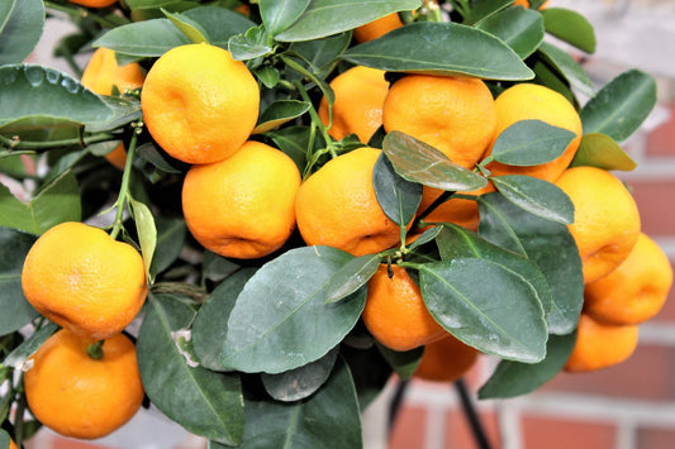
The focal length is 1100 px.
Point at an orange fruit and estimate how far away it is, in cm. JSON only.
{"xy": [85, 280], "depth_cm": 36.1}
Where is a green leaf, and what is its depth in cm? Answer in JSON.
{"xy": [441, 52], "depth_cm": 37.2}
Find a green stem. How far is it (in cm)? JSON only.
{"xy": [124, 186], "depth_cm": 38.8}
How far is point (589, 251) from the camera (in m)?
0.395
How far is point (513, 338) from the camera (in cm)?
34.5
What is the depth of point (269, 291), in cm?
35.6
